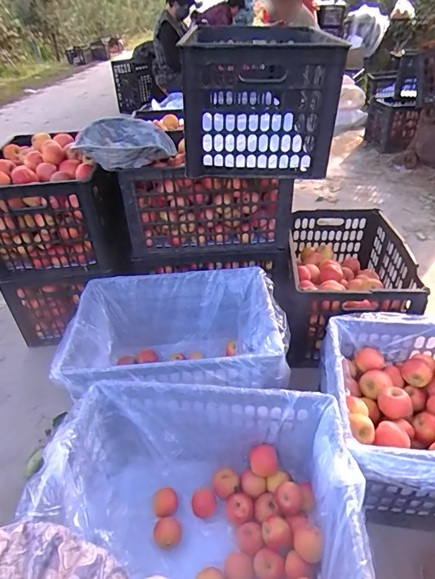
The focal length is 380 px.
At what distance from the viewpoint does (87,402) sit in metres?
0.723

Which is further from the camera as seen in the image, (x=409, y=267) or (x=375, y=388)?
(x=409, y=267)

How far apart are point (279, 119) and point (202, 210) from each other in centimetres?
34.8

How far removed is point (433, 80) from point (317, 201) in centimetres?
93.3

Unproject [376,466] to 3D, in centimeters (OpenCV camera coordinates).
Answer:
(26.4, 29.5, 62.6)

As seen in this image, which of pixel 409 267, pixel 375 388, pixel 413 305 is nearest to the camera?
pixel 375 388

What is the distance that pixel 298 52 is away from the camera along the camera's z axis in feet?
2.701

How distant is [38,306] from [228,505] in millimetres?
788

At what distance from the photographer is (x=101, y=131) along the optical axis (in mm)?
1091

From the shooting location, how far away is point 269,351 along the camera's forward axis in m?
0.809

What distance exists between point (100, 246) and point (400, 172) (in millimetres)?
2168

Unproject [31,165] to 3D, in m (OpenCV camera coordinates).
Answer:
(-0.542, -0.361, 1.094)

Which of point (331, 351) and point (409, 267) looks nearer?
point (331, 351)

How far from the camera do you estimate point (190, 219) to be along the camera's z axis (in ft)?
3.611

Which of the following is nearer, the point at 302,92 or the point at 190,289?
the point at 302,92

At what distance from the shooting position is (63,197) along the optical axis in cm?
94.9

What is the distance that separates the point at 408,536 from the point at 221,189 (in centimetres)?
91.1

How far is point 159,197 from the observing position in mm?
1042

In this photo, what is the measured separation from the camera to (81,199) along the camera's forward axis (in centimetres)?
96.5

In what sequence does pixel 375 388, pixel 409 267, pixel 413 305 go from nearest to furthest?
1. pixel 375 388
2. pixel 413 305
3. pixel 409 267

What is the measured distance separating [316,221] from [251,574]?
107.3 cm

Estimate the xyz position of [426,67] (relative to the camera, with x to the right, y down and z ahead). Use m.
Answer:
(1.137, -1.213, 2.050)

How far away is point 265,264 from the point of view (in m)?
1.187
